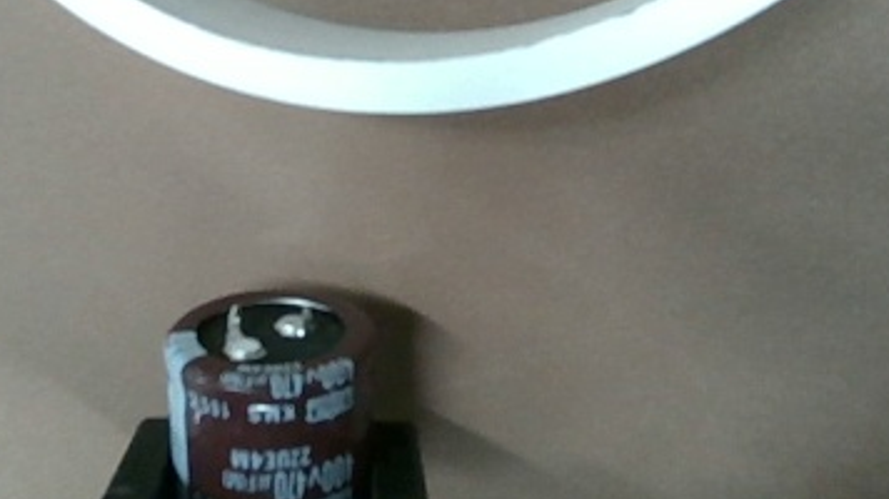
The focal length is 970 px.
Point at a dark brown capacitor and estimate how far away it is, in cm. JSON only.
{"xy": [265, 397], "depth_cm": 13.0}
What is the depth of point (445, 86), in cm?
12.3
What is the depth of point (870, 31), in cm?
12.7
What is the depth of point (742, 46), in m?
0.13
